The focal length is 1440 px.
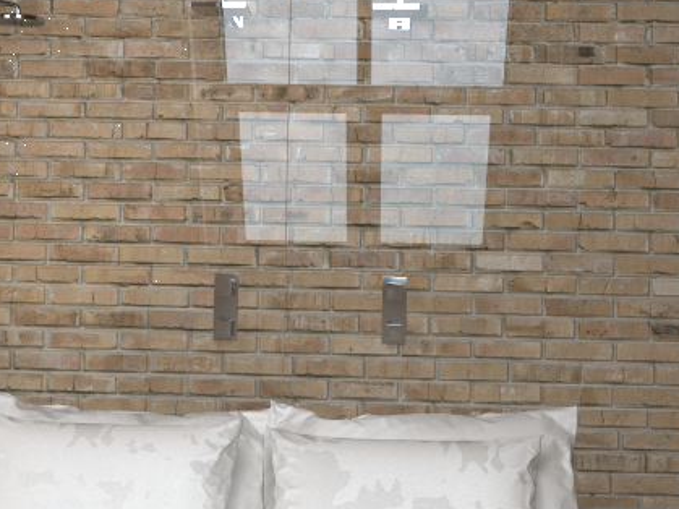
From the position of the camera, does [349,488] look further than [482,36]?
No

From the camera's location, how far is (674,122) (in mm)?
4252

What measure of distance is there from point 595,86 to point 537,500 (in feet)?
4.07

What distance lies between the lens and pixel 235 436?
382cm

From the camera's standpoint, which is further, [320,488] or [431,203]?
[431,203]

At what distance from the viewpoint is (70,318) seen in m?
4.31

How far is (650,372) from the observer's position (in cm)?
424

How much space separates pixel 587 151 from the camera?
14.0ft

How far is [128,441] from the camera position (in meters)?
3.76

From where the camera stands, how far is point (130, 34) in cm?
431

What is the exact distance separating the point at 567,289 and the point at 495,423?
1.71ft

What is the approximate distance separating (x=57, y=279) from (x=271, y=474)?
0.91 meters

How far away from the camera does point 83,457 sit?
12.2 ft

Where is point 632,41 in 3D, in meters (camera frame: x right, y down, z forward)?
(0.87, -0.63, 4.26)

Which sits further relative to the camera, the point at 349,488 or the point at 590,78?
the point at 590,78

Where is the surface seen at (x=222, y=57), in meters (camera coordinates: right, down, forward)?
(-0.35, -0.59, 4.30)

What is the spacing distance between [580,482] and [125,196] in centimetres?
159

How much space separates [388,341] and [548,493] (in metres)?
0.69

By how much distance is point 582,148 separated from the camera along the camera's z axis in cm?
426

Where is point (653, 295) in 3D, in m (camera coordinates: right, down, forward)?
(0.92, 0.12, 4.25)

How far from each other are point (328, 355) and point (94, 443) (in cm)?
82
